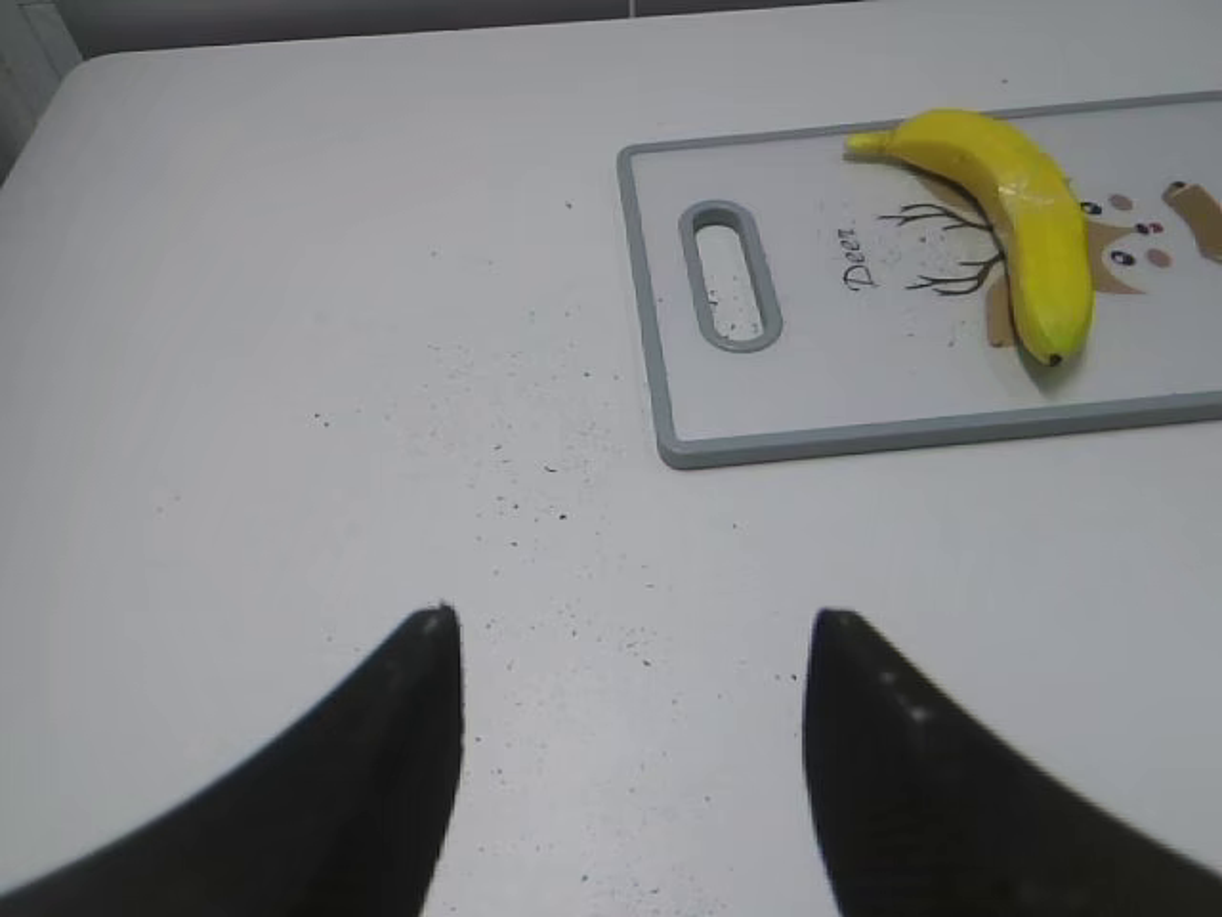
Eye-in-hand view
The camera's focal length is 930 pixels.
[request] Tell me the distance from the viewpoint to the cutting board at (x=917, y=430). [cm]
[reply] 40.9
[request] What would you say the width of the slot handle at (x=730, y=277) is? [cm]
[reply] 4.1
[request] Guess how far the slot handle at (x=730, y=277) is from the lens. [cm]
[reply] 47.8
